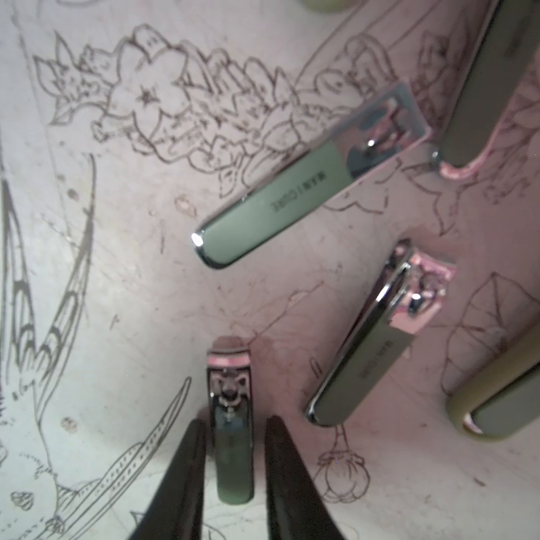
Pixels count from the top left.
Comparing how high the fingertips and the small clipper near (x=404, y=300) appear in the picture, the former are lower.
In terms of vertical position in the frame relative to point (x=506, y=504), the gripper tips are further up.
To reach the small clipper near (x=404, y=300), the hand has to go right.
